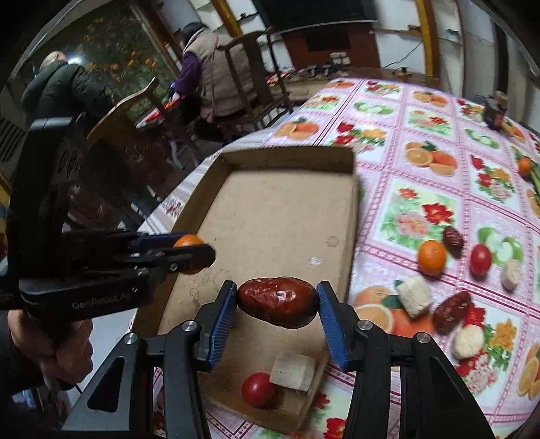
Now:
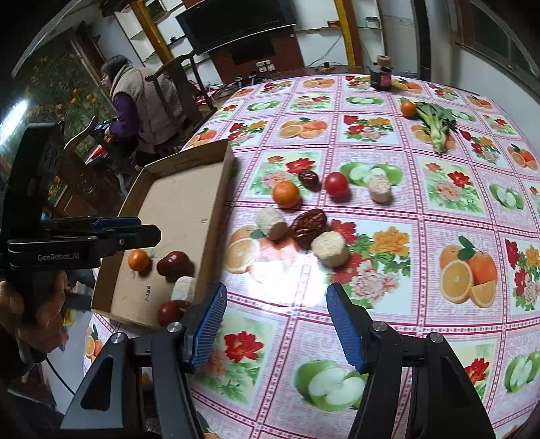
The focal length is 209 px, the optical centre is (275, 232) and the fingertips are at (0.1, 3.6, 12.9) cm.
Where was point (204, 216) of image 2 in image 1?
[318, 253]
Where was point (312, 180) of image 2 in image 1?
[458, 246]
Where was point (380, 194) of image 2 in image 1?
[512, 282]
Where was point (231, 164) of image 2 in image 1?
[357, 184]
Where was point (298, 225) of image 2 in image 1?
[450, 312]
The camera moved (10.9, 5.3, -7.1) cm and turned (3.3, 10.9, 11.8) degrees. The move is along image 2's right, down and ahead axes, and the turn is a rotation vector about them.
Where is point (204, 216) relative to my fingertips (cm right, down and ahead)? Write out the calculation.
In image 1: (318, 253)
Lens distortion: small
With the camera's turn undone = (318, 253) rotated by (-3.3, -10.9, -11.8) degrees = (283, 260)
Shift in x = 283 - 204 = 79 px
Pixels from centre = 283 - 275 = 8 px
Depth = (focal length * move right - pixels from centre * move ahead) / shift = (209 * 10.9 - 8 * (-7.1)) / 79 = (2278.1 - (-56.8)) / 79 = 2334.9 / 79 = 29.6 cm
Right of the camera: about -10.5 cm
Down from the camera: about -2.3 cm
From the fingertips = (right, down, depth) - fingertips = (-10.5, -2.3, 29.6) - (0.1, 3.6, 12.9) = (-10.6, -5.9, 16.7) cm
Would the fingertips close on that exact spot? no
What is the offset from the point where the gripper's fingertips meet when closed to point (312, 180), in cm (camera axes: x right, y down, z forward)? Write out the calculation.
In image 1: (458, 246)
Lens distortion: too large to triangulate
Estimated depth: about 25.3 cm
Right of the camera: about 4.6 cm
Down from the camera: about -6.5 cm
From the fingertips = (right, down, depth) - fingertips = (4.6, -6.5, 25.3) - (0.1, 3.6, 12.9) = (4.5, -10.1, 12.4) cm
Would the fingertips close on that exact spot? no
